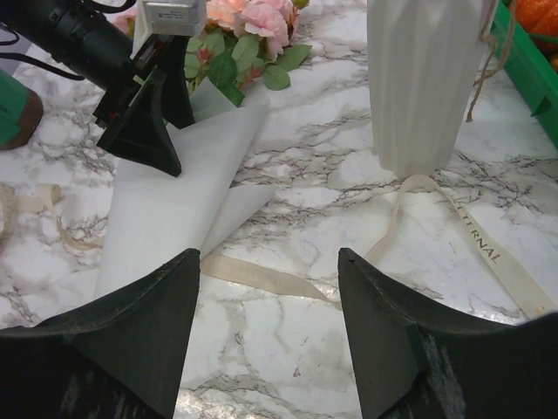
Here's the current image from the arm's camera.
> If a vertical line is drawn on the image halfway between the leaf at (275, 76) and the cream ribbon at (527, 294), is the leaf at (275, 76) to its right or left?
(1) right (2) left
2
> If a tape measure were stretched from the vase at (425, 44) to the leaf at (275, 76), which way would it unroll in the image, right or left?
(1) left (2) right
1
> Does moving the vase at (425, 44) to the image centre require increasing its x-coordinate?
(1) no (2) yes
1
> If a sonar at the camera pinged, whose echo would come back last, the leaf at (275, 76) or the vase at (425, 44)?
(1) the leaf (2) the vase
1
